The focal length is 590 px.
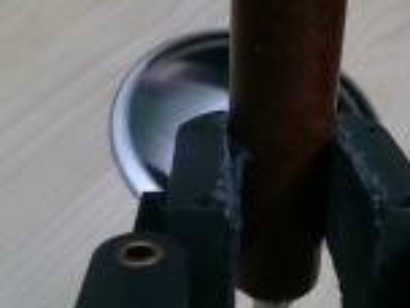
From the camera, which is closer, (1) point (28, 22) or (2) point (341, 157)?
(2) point (341, 157)

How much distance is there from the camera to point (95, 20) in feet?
1.134

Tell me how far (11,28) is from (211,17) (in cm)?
11.8

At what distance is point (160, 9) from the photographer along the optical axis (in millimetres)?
360

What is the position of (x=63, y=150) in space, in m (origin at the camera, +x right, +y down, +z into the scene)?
(-0.069, -0.002, 0.290)

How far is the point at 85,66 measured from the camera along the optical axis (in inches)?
12.73

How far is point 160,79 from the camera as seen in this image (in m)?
0.316

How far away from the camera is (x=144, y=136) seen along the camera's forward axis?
29.6cm

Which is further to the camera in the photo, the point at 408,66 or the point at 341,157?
the point at 408,66

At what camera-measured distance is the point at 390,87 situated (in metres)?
0.347

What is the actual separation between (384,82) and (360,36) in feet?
0.131

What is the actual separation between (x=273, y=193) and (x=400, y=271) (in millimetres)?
25

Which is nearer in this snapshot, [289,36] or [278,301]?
[289,36]

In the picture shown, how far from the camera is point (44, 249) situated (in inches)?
10.21

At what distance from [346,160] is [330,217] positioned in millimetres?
13

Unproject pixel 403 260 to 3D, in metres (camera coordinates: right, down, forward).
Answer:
(0.026, 0.014, 0.077)

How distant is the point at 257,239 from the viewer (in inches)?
3.89
